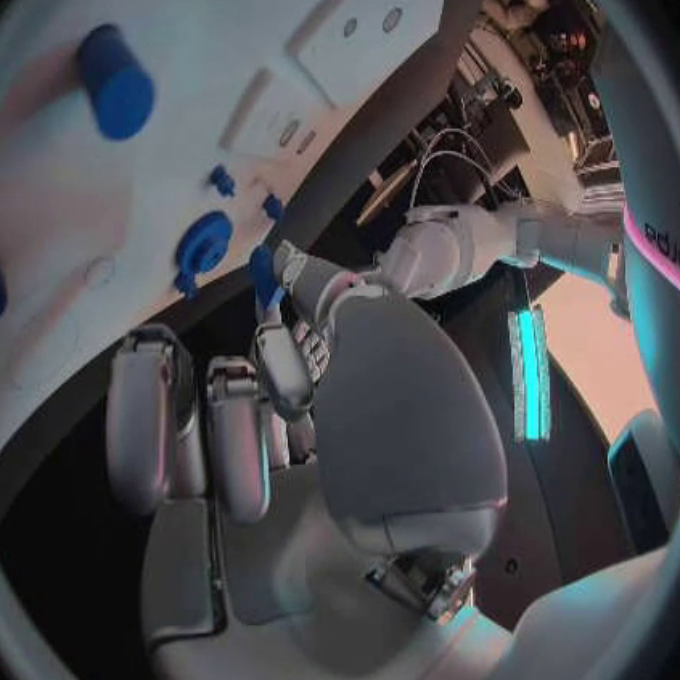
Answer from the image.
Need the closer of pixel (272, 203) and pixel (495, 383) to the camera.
Pixel (272, 203).

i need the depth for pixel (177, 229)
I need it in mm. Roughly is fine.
129 mm.

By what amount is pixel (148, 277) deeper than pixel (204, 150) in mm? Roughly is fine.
34 mm.

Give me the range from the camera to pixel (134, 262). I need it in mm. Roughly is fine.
107 mm.

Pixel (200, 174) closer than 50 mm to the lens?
No.

